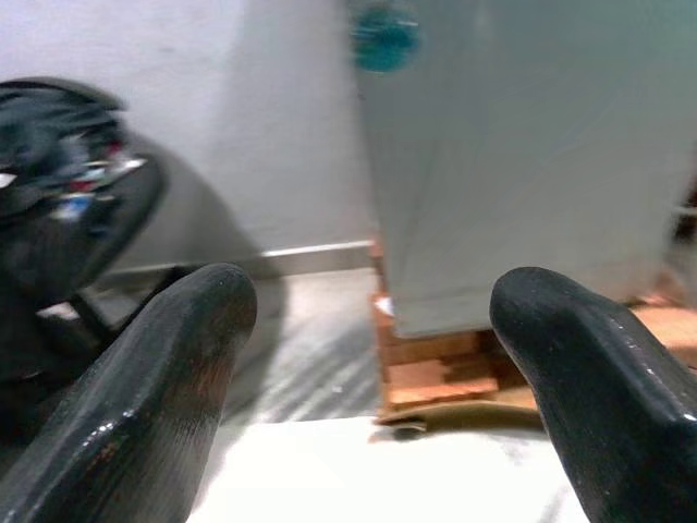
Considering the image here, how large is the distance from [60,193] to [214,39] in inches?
17.32

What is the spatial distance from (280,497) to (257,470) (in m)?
0.079

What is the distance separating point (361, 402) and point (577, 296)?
0.951 metres

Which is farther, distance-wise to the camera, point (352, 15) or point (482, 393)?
point (482, 393)

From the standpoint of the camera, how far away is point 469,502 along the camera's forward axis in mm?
787

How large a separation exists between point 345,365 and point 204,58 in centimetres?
77.0

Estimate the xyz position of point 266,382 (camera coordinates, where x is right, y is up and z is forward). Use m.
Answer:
(-0.211, -0.293, 1.063)

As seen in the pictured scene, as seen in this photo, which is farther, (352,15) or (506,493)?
(506,493)

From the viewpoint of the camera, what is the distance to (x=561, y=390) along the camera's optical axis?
77 mm

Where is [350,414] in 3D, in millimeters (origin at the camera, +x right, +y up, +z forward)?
(-7, -334, 958)

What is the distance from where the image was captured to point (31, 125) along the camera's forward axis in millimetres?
820

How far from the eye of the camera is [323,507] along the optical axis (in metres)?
0.821

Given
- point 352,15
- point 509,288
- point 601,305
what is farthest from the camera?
point 352,15

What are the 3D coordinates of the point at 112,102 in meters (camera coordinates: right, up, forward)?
(-0.524, 0.348, 0.942)

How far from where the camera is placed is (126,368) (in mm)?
62

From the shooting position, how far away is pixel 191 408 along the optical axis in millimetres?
69

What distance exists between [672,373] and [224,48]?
1.042 metres

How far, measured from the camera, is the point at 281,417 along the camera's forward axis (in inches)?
38.53

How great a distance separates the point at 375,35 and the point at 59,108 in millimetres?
736

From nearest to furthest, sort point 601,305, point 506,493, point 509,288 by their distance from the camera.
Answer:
point 601,305
point 509,288
point 506,493

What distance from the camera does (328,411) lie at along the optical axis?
0.974 metres

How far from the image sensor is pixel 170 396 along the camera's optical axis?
0.062m
